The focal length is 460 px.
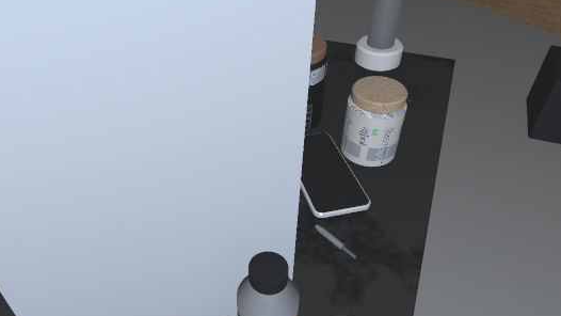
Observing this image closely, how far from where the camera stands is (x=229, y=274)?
392mm

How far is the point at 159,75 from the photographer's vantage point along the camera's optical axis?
25.3 centimetres

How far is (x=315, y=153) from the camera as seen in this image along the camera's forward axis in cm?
62.4

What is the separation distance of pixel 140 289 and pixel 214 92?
0.202 meters

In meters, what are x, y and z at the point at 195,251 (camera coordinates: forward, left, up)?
(0.361, 0.068, -0.075)

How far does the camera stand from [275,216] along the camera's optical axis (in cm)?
35.5

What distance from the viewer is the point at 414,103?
2.409ft

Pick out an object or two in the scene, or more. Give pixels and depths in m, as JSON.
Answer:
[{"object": "bottle", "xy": [267, 314], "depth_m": 0.347}, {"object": "phone", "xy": [330, 179], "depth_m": 0.586}, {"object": "plug", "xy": [334, 240], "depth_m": 0.516}, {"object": "jar", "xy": [373, 121], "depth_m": 0.565}]

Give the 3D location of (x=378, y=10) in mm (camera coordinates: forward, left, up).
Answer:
(753, -152, 235)

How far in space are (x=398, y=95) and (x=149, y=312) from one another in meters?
0.371

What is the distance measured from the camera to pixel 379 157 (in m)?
0.602

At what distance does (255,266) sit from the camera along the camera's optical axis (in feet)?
1.127

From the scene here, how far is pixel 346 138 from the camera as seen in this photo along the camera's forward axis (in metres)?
0.610
